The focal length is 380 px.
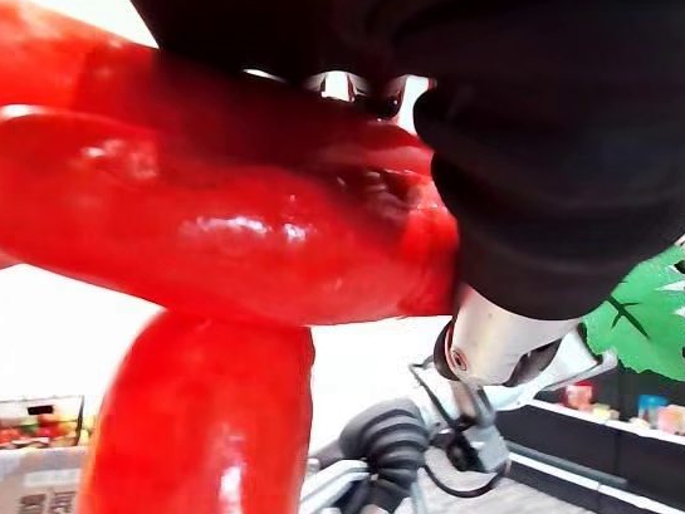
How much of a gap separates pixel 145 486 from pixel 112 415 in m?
0.02

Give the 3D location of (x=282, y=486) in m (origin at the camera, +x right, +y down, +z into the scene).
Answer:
(-0.015, 0.055, 0.087)

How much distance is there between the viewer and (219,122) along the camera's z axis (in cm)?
8.1

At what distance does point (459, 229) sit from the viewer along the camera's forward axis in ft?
0.27

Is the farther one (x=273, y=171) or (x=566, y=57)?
(x=273, y=171)

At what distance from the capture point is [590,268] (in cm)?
7.0

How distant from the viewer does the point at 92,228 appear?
0.227ft

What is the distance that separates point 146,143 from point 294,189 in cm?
2.8

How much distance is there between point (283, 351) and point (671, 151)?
0.08 meters

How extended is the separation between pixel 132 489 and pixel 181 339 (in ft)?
0.10

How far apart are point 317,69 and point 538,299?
6.8 cm

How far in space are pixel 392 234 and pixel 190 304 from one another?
4.7cm

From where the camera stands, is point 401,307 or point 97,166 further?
point 401,307

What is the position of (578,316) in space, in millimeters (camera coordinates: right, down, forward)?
(52, 13, 82)

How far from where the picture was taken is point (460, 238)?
8.2cm

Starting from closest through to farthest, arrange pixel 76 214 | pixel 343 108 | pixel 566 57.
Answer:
pixel 566 57 → pixel 76 214 → pixel 343 108

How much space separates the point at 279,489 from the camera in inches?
3.42

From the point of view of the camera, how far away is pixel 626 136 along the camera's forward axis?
0.05 metres

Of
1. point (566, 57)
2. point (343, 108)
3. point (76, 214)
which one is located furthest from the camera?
point (343, 108)

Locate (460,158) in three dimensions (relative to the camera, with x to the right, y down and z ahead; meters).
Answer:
(0.019, -0.016, 0.064)

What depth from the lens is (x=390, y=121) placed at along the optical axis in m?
0.11

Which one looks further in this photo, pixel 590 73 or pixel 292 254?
pixel 292 254

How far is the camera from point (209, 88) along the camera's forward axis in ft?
0.26
